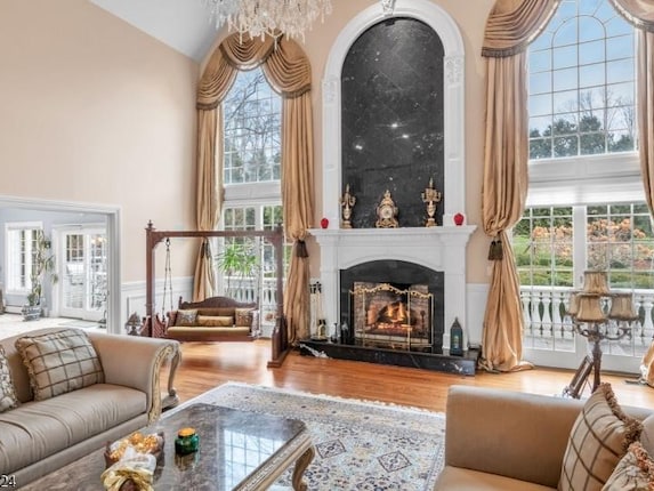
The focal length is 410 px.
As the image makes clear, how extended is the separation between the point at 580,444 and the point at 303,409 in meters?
2.56

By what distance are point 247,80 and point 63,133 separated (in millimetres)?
2988

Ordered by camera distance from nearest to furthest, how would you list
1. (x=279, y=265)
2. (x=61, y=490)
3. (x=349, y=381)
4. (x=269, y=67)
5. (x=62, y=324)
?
(x=61, y=490), (x=349, y=381), (x=279, y=265), (x=269, y=67), (x=62, y=324)

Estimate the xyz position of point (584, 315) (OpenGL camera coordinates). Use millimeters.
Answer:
(1971, -537, -3154)

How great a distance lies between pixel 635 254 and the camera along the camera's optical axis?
463 centimetres

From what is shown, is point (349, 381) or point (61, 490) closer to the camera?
point (61, 490)

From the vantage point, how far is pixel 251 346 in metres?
6.03

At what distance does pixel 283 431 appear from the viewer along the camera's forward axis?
2263 millimetres

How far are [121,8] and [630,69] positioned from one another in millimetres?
6325

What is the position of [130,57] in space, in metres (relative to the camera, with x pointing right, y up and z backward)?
(-2.75, 2.63, -5.66)

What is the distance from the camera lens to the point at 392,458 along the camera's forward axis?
9.33 feet

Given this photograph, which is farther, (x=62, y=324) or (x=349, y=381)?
(x=62, y=324)

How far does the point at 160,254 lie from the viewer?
6.23m

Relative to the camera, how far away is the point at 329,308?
5.76m

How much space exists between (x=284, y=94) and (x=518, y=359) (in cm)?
483

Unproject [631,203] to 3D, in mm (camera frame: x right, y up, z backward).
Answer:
(3406, 466, -4623)

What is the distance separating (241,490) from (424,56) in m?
5.28

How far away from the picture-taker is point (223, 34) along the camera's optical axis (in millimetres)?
6692

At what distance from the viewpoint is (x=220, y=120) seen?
676cm

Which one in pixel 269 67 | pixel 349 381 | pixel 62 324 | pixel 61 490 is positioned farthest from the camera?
pixel 62 324

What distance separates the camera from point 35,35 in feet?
14.9

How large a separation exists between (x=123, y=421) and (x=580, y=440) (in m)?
2.77

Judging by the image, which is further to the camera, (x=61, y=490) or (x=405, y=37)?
(x=405, y=37)
